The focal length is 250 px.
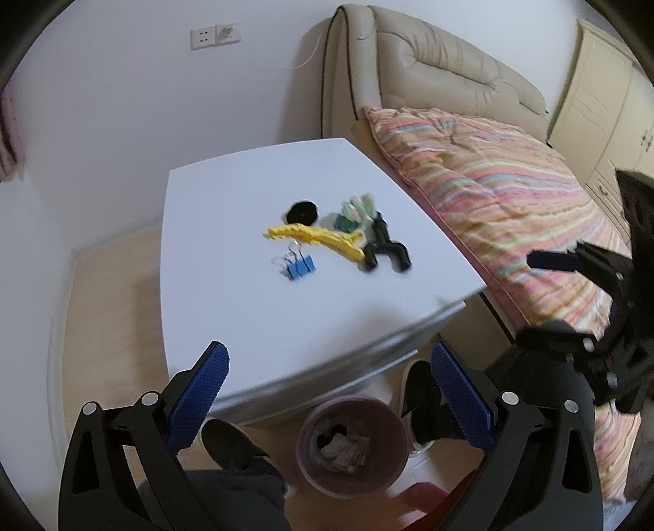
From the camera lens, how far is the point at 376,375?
1.364ft

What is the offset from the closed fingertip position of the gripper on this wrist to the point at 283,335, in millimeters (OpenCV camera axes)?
(-40, 16, 77)

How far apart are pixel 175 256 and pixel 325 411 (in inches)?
16.52

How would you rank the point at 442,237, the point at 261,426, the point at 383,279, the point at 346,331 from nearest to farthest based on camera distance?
the point at 346,331, the point at 383,279, the point at 442,237, the point at 261,426

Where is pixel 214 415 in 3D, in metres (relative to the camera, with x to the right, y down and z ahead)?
(-0.120, 0.144, 0.213)

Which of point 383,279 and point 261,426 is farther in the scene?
point 261,426

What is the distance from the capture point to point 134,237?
34.62 inches

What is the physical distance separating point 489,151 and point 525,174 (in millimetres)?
166

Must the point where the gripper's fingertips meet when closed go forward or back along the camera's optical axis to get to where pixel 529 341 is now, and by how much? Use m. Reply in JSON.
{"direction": "back", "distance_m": 0.020}

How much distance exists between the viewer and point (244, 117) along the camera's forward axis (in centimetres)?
77.2

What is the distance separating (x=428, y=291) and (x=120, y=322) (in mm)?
952

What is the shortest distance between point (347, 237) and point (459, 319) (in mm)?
450

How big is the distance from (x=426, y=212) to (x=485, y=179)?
189mm

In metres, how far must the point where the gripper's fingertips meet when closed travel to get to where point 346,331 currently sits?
0.089

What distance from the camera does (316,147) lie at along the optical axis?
0.422 metres

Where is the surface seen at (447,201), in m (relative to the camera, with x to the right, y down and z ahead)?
(0.268, -0.171, 0.513)

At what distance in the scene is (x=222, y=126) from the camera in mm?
760

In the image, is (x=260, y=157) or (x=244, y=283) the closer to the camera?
(x=244, y=283)

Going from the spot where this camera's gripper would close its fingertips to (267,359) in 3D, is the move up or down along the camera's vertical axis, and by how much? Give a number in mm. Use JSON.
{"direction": "down", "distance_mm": 33}

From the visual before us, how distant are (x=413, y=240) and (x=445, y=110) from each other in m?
0.757

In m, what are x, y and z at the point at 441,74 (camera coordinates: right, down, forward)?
(0.406, -0.738, 0.625)

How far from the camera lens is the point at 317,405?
0.447 metres

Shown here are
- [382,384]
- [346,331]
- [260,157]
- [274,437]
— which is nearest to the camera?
[346,331]

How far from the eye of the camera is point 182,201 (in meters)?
0.302

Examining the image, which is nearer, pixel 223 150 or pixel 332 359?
pixel 332 359

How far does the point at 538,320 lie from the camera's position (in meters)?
0.347

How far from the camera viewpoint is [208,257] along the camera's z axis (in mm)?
249
